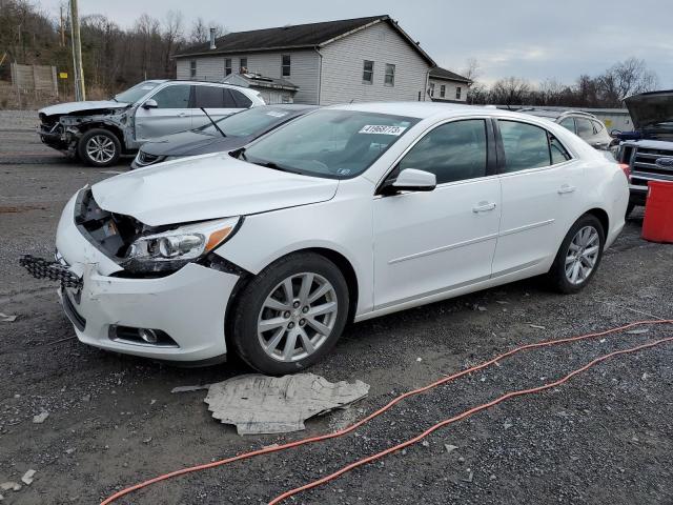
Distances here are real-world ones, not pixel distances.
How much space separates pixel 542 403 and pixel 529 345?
0.83 meters

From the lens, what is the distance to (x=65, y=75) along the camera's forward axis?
2842 centimetres

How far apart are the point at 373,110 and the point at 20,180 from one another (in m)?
7.60

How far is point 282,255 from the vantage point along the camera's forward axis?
3.21 m

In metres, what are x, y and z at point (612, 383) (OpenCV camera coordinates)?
(1.79, 0.85, 3.72)

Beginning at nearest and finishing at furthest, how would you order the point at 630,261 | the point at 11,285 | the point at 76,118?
the point at 11,285 < the point at 630,261 < the point at 76,118

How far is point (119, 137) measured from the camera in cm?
1175

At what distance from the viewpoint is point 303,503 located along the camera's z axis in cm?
249

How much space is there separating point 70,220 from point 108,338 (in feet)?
3.10

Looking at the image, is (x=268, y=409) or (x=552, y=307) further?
(x=552, y=307)

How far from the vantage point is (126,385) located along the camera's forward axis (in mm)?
3318

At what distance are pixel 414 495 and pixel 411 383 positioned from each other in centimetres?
101

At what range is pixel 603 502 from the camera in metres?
2.62

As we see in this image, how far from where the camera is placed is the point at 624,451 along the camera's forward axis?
300 cm

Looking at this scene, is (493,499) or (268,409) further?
(268,409)

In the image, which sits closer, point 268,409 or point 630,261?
point 268,409

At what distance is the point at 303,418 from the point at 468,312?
218 centimetres

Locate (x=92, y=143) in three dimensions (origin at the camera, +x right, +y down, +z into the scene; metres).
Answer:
(-4.94, -2.20, 11.59)

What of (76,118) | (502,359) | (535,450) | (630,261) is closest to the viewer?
(535,450)

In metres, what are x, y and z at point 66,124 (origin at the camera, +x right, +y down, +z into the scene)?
(-5.30, -2.51, 11.28)

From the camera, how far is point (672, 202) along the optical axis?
25.5 feet

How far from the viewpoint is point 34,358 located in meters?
3.56

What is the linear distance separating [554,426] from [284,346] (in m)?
1.60
